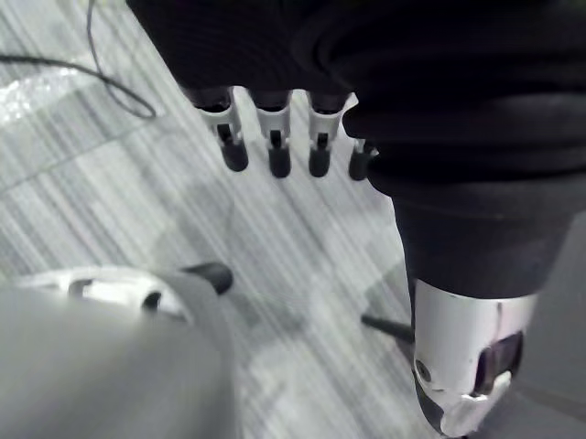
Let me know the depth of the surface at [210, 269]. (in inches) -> Approx. 20.7 in
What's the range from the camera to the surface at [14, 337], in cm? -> Approx. 14.1 cm
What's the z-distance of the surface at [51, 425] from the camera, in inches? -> Approx. 4.4 in
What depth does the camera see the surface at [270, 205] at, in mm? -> Approx. 573 mm
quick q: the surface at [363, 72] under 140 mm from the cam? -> Yes
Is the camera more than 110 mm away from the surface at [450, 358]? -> No
